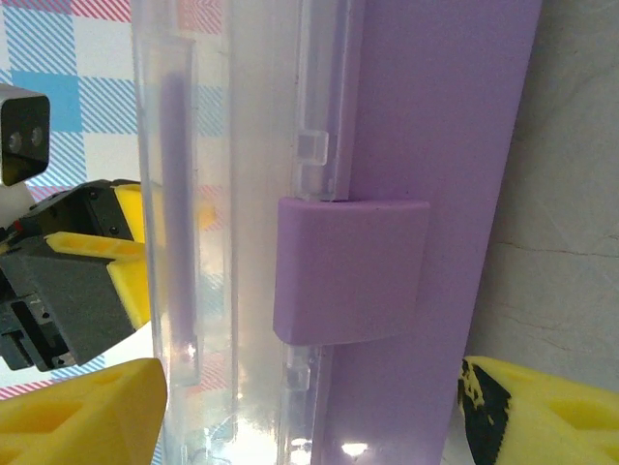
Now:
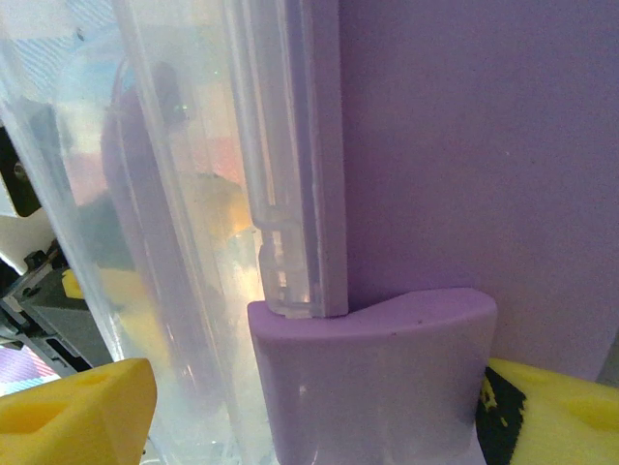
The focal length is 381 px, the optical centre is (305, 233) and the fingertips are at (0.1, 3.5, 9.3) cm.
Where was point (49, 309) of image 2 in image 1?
[40, 259]
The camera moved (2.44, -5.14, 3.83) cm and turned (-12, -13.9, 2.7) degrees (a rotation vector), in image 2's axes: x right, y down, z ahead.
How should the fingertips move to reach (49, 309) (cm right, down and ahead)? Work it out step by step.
Match in image 1: (40, 259)
Lens distortion: small
Corrected for the turn = (40, 259) rotated by (12, 13.9, -2.7) degrees = (158, 189)
Shift in y = 189 - 309 = -120 px
Pixels from centre = 189 - 233 = -44 px
Depth = (focal length · move down - pixels from centre · move ahead) / shift = (381 · (-5.14) - (-44) · 3.83) / (-120) = (-1958.34 - (-168.52)) / (-120) = -1789.82 / (-120) = 14.9 cm
Right of the camera = (x - centre x) · depth / focal length = (49 - 305) · 14.9 / 381 = -10.0 cm
Down from the camera = (y - centre y) · depth / focal length = (309 - 233) · 14.9 / 381 = 3.0 cm
From the fingertips = (right, down, depth) - fingertips = (-10.0, 3.0, 14.9) - (0.1, 3.5, 9.3) = (-10.1, -0.5, 5.6) cm
Between the fingers? no
